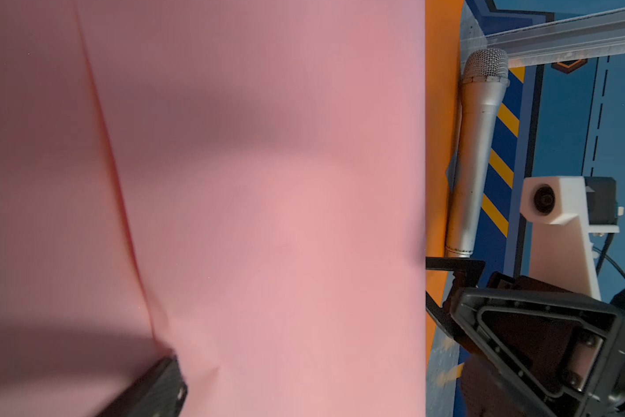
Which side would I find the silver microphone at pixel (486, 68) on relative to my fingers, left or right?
Right
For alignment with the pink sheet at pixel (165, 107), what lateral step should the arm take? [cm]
4.5 cm to the left
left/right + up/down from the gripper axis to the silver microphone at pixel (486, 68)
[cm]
17.2 cm to the right; 6.7 cm up
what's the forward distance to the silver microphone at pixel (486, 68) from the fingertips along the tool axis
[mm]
~276 mm
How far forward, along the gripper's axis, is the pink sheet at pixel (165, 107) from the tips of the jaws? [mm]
~25 mm
